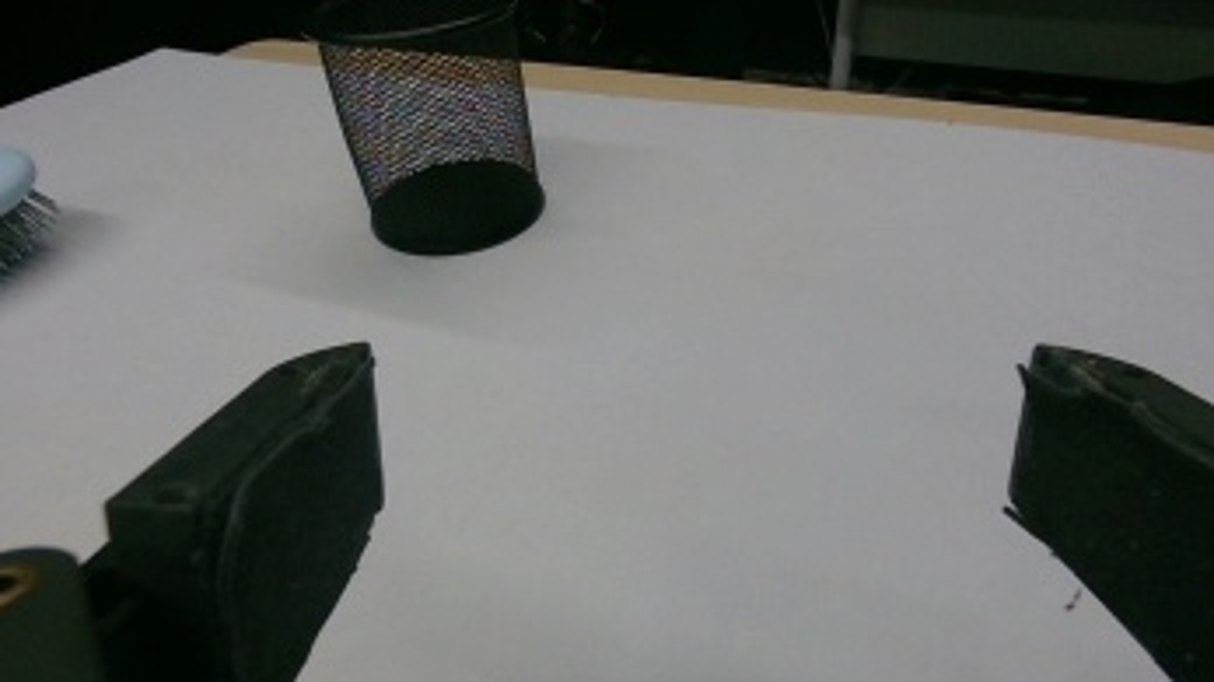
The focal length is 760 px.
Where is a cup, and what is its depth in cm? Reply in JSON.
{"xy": [414, 47], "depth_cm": 28.1}
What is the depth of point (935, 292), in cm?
29.5
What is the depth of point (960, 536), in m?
0.208
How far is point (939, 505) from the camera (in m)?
0.216
